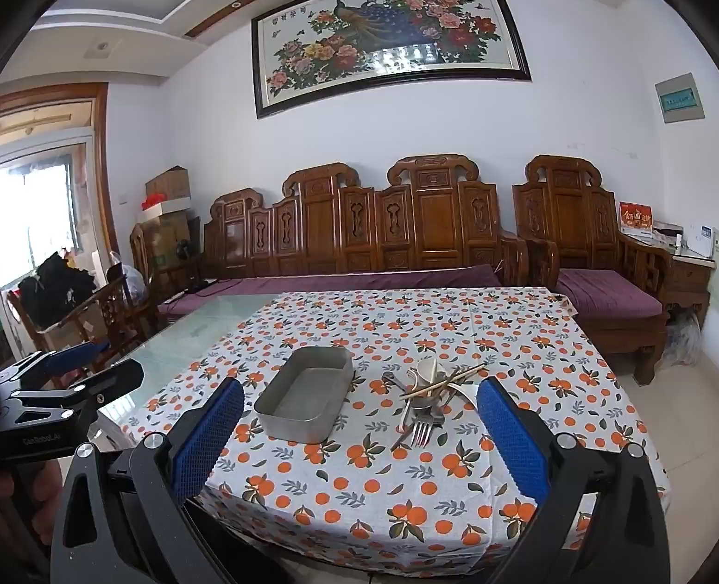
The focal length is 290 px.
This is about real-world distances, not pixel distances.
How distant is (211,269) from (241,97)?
1396 millimetres

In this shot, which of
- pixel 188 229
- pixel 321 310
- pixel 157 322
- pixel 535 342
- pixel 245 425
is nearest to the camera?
pixel 245 425

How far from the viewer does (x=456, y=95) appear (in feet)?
4.329

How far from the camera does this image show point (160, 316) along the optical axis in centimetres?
158.2

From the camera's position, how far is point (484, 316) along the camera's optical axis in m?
0.721

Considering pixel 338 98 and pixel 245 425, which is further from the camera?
pixel 338 98

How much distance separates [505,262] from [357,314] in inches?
31.40

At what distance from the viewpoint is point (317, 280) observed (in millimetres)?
1625

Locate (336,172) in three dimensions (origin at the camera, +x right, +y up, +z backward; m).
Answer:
(-0.141, 0.736, -1.648)

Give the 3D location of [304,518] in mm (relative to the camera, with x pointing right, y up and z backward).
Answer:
(-70, -281, -269)

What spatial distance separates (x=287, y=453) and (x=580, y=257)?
5.534ft

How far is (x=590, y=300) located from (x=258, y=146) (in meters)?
2.158

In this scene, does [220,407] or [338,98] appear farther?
[338,98]

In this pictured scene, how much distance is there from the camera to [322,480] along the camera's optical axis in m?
0.325

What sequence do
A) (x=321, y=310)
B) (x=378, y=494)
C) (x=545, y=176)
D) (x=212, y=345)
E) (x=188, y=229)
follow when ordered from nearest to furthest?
(x=378, y=494) < (x=212, y=345) < (x=321, y=310) < (x=545, y=176) < (x=188, y=229)

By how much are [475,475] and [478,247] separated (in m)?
1.360

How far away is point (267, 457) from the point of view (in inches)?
14.53

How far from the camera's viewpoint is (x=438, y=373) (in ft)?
1.651

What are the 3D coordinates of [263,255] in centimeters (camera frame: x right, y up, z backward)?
(-66.9, 25.4, -190.3)

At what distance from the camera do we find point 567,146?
3.916 feet

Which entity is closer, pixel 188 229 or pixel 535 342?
pixel 535 342

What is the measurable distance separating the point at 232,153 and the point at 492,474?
2335 mm

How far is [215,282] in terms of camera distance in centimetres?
195.9
